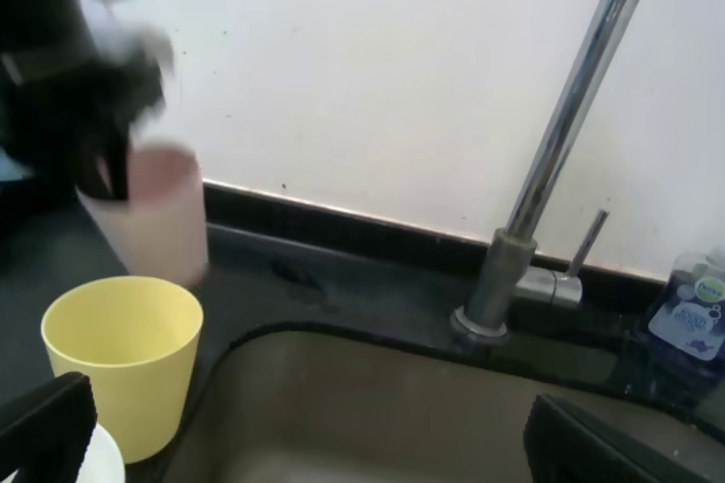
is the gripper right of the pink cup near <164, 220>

yep

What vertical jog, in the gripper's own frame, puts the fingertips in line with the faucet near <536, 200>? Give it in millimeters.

57 mm down

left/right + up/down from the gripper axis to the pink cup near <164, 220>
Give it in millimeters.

95 mm left, then 40 mm down

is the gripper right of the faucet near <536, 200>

nope

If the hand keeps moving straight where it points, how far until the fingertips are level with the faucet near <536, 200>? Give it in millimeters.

267 mm

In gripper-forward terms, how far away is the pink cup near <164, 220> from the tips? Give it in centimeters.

18.5 cm

